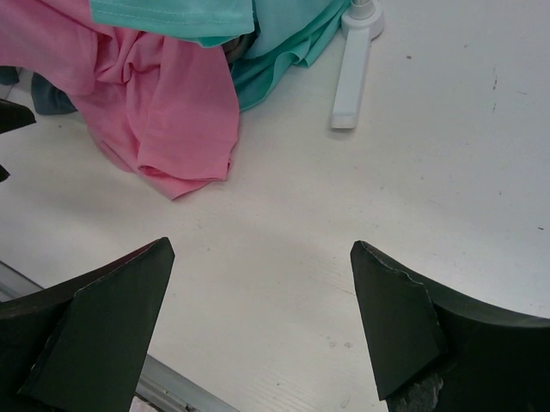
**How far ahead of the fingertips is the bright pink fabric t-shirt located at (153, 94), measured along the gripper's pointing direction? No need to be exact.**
33cm

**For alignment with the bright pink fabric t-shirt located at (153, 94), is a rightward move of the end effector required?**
no

